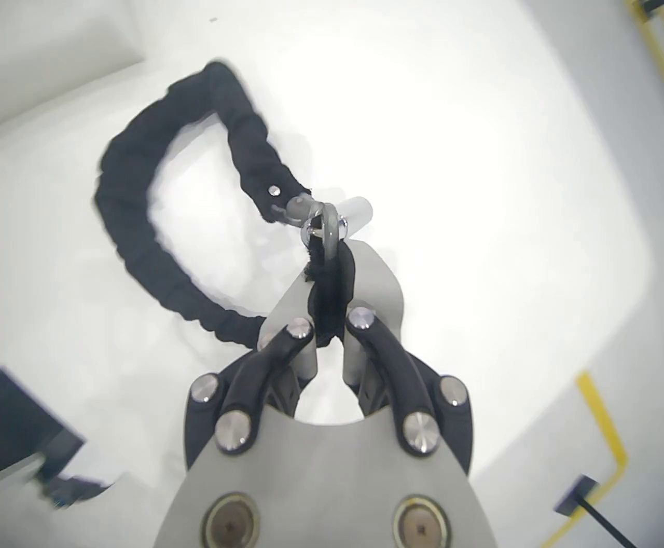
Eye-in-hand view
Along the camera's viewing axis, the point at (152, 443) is 0.213 m out.
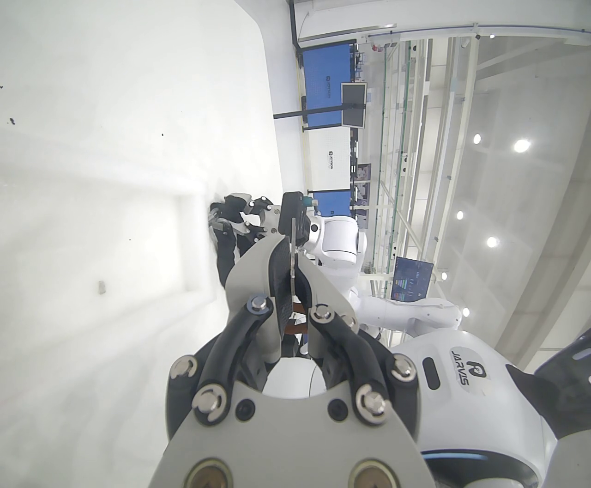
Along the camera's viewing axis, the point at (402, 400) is 0.062 m out.
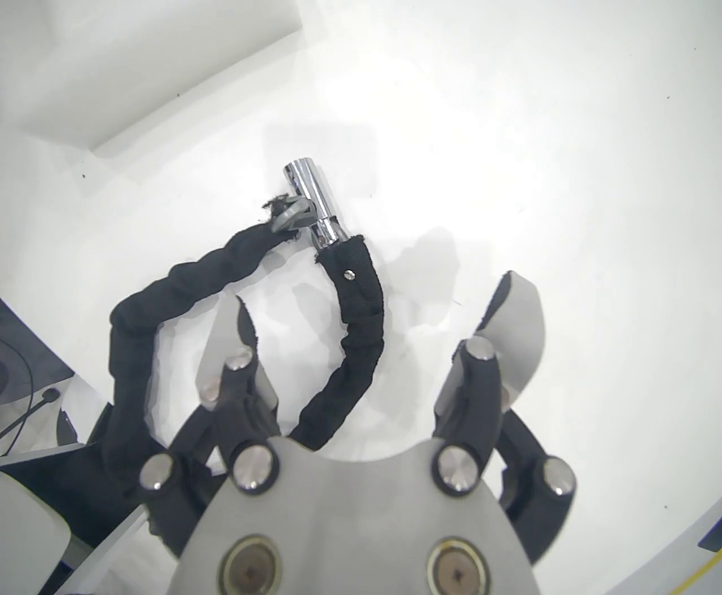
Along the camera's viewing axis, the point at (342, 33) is 0.148 m out.
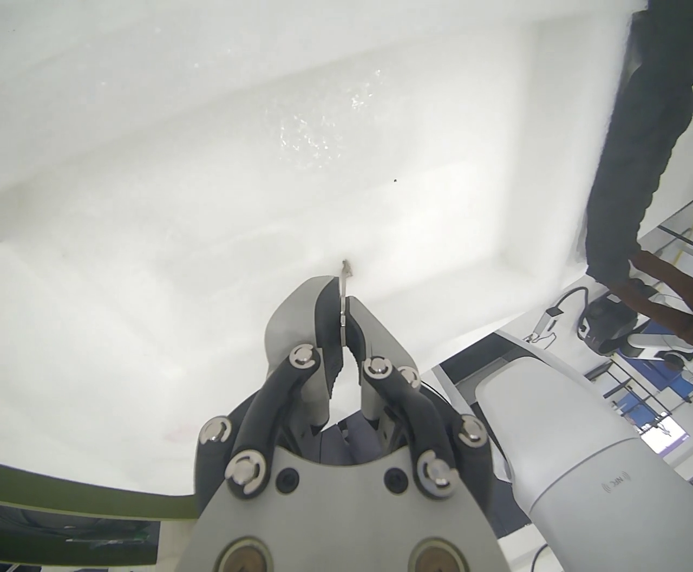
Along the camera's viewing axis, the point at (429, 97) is 0.111 m out.
